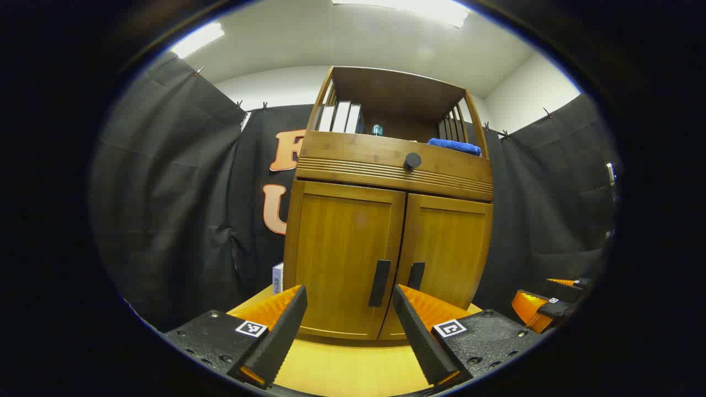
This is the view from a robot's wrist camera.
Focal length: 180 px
what is distance of the surface at (458, 115) to the camera
Report lengths in mm.
=> roughly 637 mm
Verify: the folded blue cloth at pixel (455, 146) has smaller depth from the camera than the surface at (442, 116).
=> yep
Guess how far the shoe cabinet at pixel (386, 220) is from the lens. Report lengths in mm.
=> roughly 413 mm
Which of the surface at (231, 164) and the surface at (316, 186) is the camera farther from?
=> the surface at (231, 164)
Check if the surface at (461, 157) is closer to camera than the surface at (229, 288).
=> yep
Report the depth value at the surface at (354, 210). Report lengths in mm.
=> roughly 414 mm
